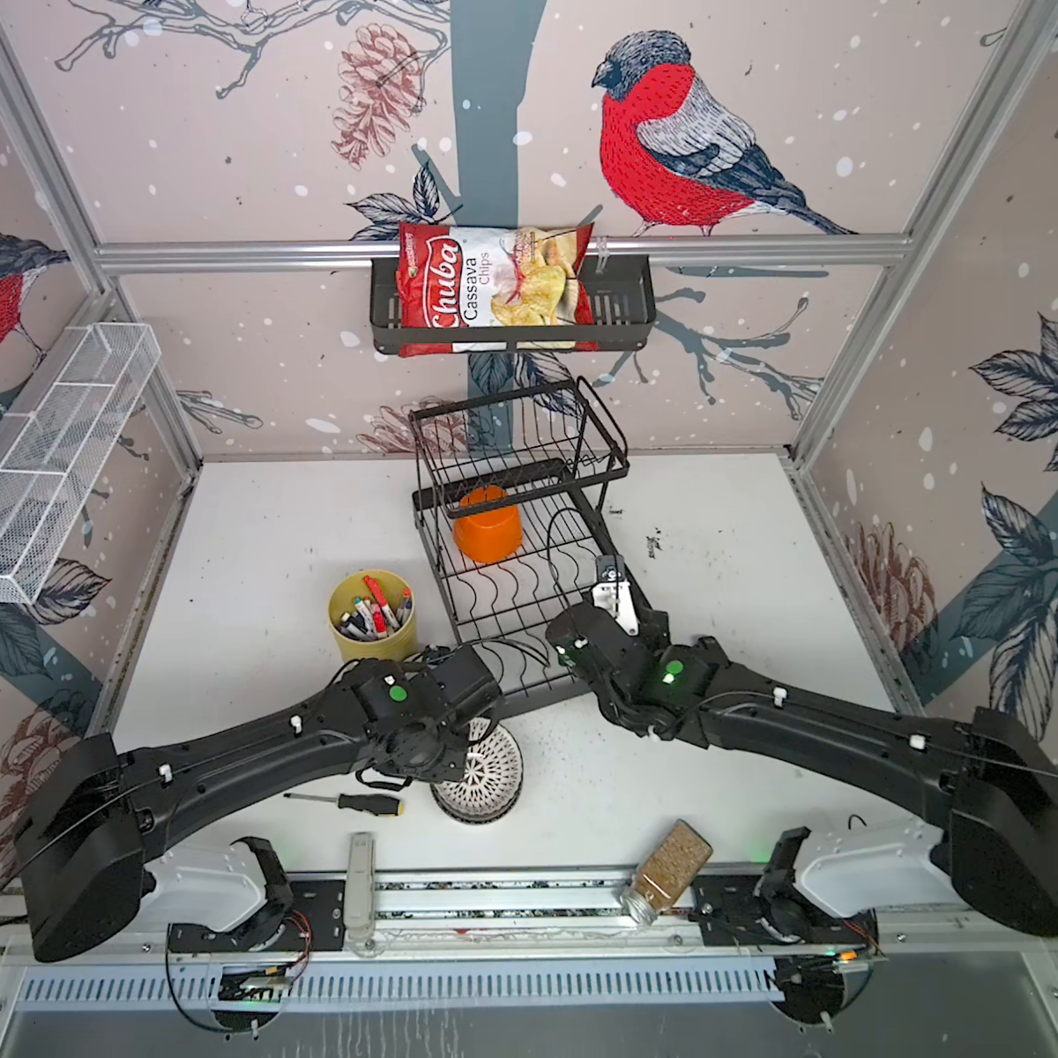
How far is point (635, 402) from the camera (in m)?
1.202
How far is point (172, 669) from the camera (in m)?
0.959
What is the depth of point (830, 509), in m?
1.196
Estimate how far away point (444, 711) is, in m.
0.598
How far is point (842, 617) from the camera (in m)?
1.014
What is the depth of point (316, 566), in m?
1.074
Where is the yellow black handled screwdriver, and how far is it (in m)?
(378, 804), 0.816 m
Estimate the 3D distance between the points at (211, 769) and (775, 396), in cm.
111.9
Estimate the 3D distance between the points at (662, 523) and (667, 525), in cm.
1.0
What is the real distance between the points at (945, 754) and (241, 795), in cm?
50.0
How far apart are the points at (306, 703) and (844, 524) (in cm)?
103.4
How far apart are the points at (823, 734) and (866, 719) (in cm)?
3.5
